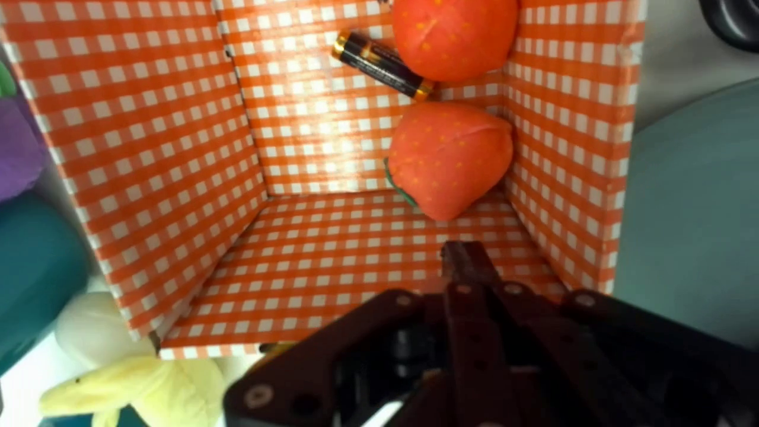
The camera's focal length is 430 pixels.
physical length of the cylindrical black-and-gold battery	5 cm.
the rectangular box near (142,136) to the matching strawberry near (456,37) straight line	13 cm.
closer to viewer the cylindrical black-and-gold battery vs the matching strawberry	The matching strawberry.
sensor-to-rectangular box distance	17 cm.
camera depth of the red strawberry-shaped soft toy	19 cm.
